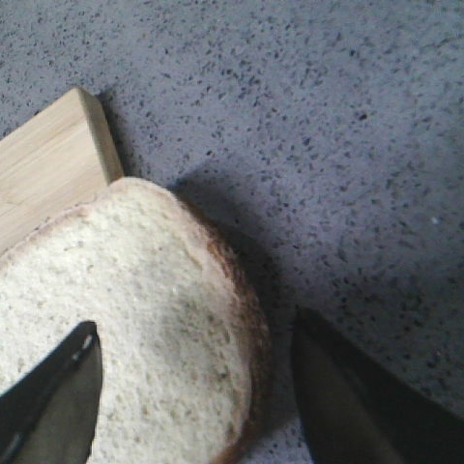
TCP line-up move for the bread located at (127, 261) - left: 2.5 centimeters, up: 0.2 centimeters
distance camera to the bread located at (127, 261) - 16.0 centimeters
